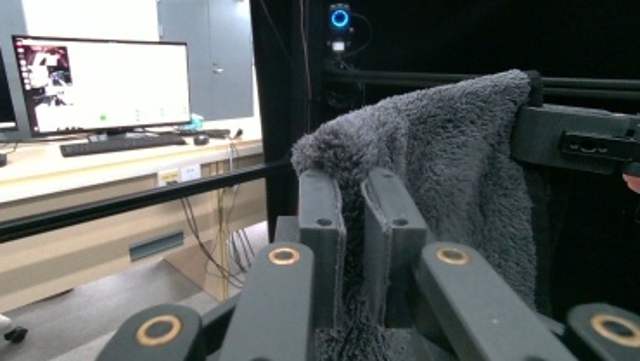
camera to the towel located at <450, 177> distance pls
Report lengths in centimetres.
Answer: 15.4 cm
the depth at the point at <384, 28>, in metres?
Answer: 1.251 m
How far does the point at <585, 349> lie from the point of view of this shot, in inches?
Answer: 2.1 in
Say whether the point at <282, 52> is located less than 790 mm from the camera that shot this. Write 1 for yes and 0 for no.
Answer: 0
